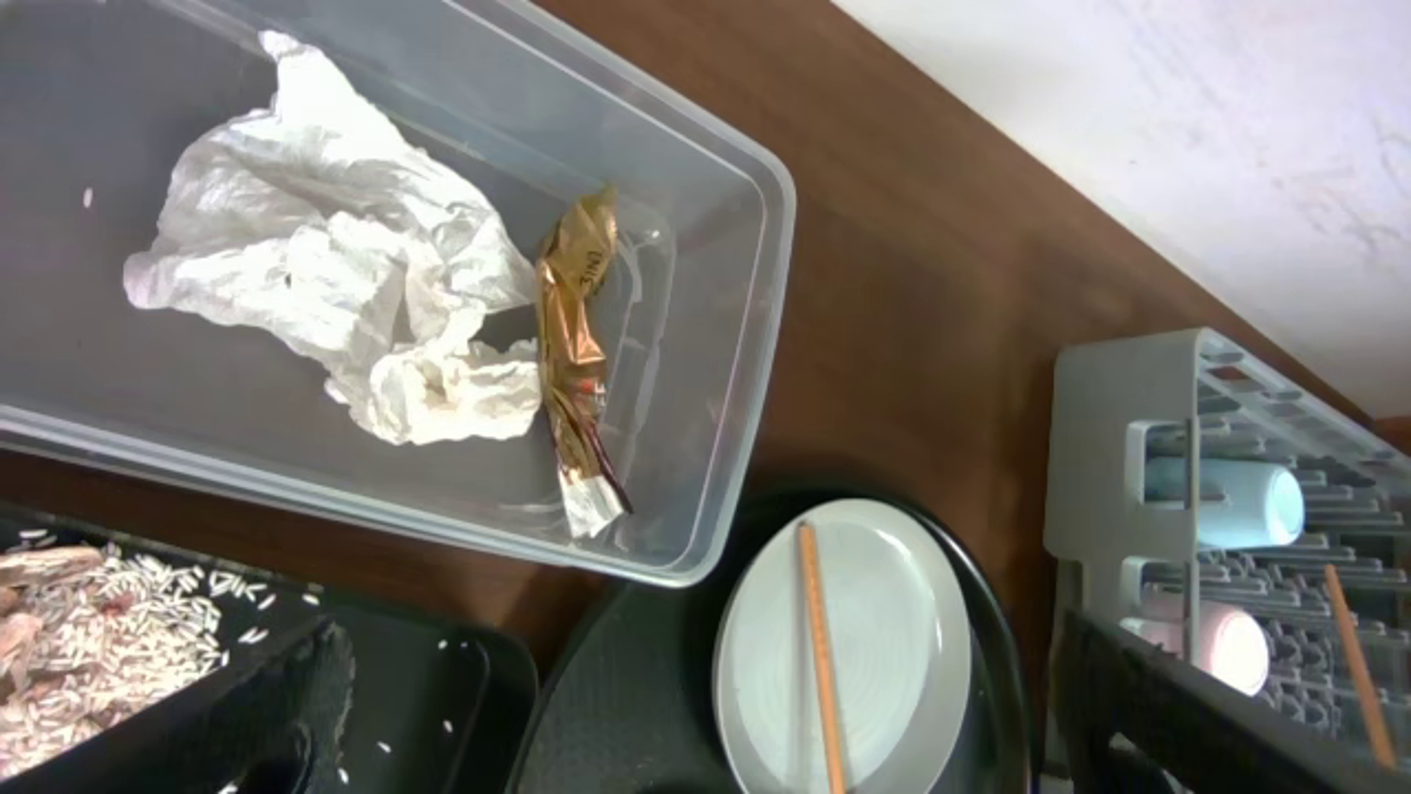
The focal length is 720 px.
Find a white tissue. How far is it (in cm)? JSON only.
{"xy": [325, 230], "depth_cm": 26.4}
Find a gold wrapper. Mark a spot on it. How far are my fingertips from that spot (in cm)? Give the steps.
Where the fingertips would meet: pixel (699, 652), depth ≈ 9.5 cm
Gold wrapper: pixel (580, 245), depth ≈ 32.9 cm
Ahead = object depth - fingertip depth = 32.9 - 9.5 = 23.4 cm
Right of the fingertips ≈ -5.7 cm
Down from the fingertips ≈ -10.4 cm
Distance = √(ahead² + right² + down²) = √(23.4² + (-5.7)² + (-10.4)²) = 26.2 cm
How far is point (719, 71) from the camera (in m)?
0.44
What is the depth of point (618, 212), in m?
0.37
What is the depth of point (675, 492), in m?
0.30
